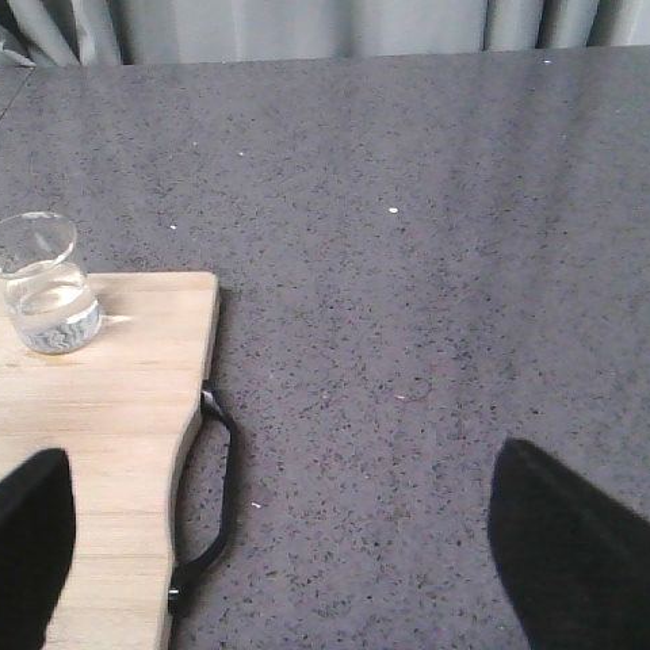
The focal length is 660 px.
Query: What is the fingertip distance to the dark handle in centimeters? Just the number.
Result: 17.5
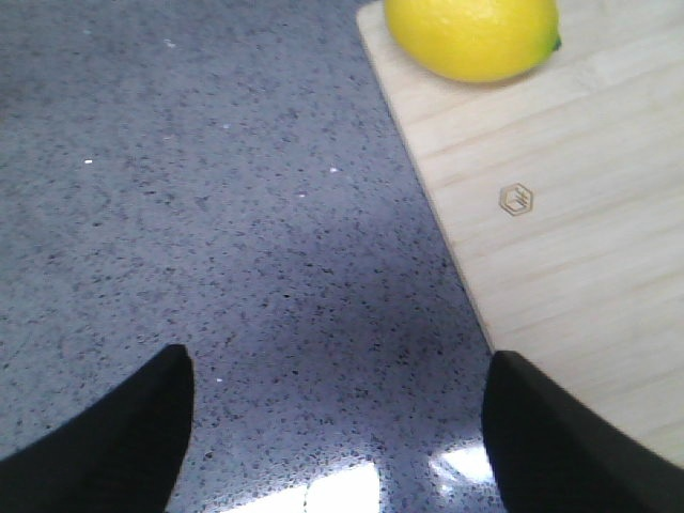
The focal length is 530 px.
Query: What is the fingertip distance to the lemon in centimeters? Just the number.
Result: 18.6
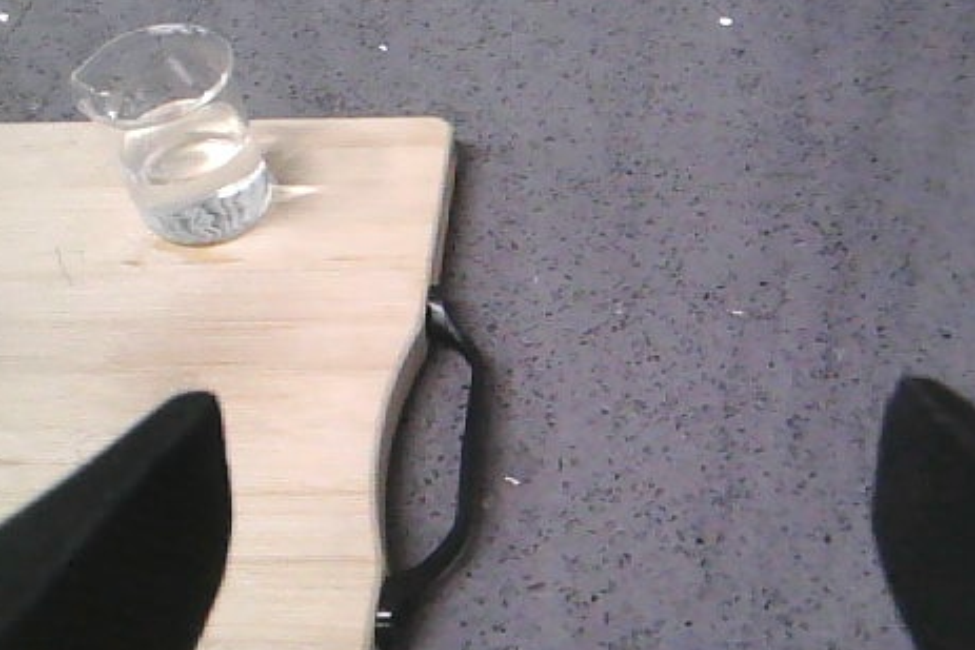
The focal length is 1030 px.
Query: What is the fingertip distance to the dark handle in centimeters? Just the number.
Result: 17.6
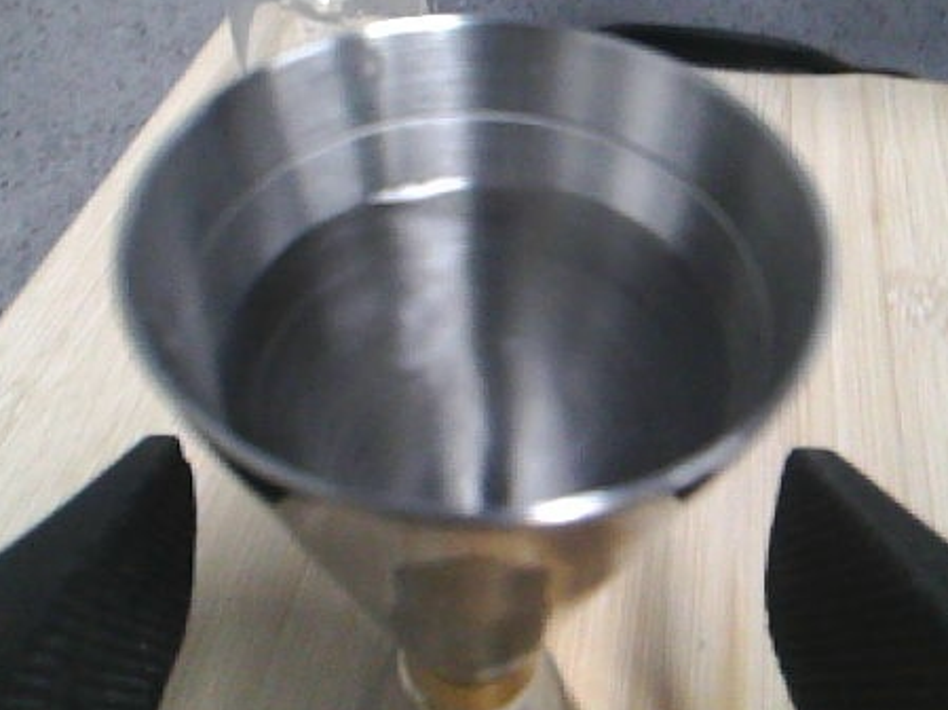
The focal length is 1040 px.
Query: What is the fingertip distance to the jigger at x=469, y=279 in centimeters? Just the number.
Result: 2.6
